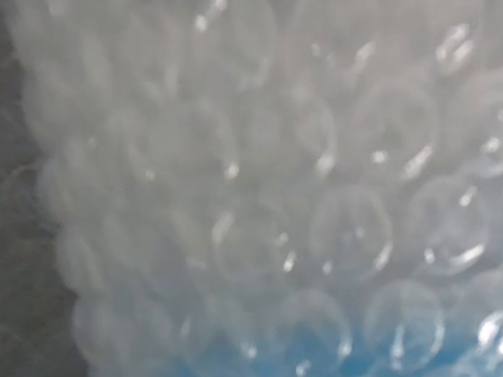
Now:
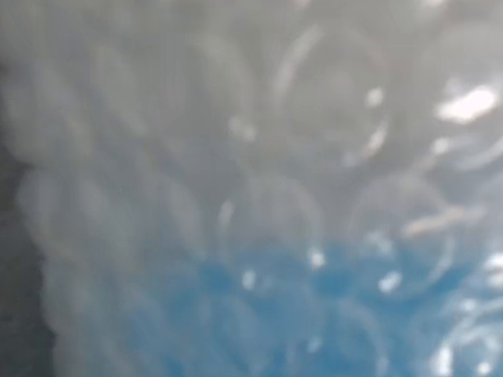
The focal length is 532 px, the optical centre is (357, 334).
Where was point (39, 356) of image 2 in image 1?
out of view
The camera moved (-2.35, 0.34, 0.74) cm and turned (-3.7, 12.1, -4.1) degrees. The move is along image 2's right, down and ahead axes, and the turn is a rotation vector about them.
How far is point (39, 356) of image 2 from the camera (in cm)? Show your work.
Match in image 1: out of view, so can't triangulate
Depth ~ 8.6 cm
